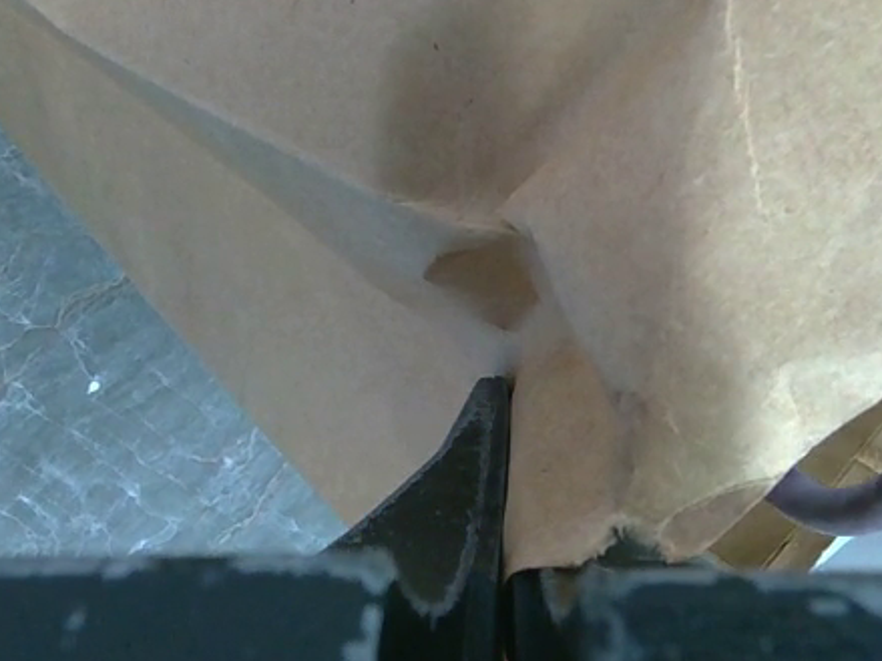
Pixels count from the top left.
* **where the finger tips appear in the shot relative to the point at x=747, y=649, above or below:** Above
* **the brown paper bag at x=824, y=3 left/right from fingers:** Right 1.3 in
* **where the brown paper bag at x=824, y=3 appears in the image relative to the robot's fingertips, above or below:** Above
